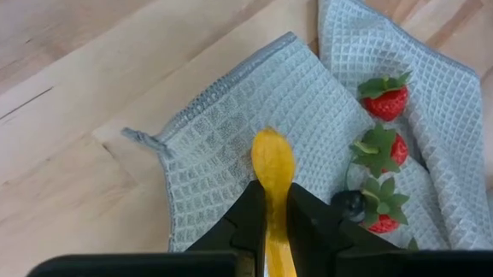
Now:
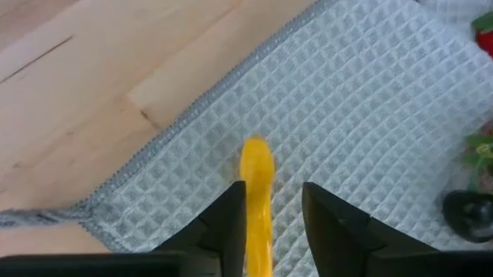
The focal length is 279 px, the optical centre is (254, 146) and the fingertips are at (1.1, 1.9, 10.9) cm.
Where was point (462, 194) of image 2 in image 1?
[343, 193]
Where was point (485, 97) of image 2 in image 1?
[360, 124]
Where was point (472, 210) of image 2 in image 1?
[348, 205]
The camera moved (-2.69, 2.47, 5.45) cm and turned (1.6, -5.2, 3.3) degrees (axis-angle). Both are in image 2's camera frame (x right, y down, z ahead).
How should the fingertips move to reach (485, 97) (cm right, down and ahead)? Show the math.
Match in image 1: (360, 124)
Lens distortion: small
With the camera's turn undone = (360, 124) rotated by (-1.6, 5.2, -3.3) degrees = (389, 124)
Parallax in x = 389 - 485 = -96 px
Pixels from centre = 389 - 254 = 135 px
Depth = (focal length × move right - pixels from centre × move ahead) / parallax = (279 × (-2.69) - 135 × 5.45) / (-96) = (-750.51 - 735.75) / (-96) = -1486.26 / (-96) = 15.5 cm
Right of the camera ≈ 13.1 cm
Down from the camera ≈ -2.8 cm
Offset = (right, down, depth) - fingertips = (13.1, -2.8, 15.5) - (1.1, 1.9, 10.9) = (12.0, -4.7, 4.6) cm
Would closing now pinch that exact spot? no
